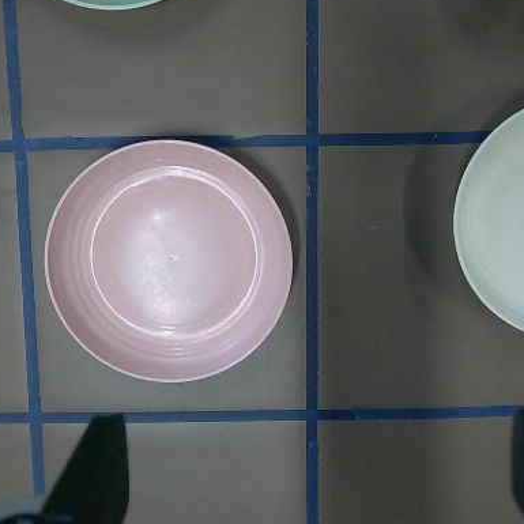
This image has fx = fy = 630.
What's the approach-axis offset to the pink plate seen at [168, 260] from the fingertips?
about 377mm
Check whether the end effector's approach axis comes within 48mm of the pink plate.
no
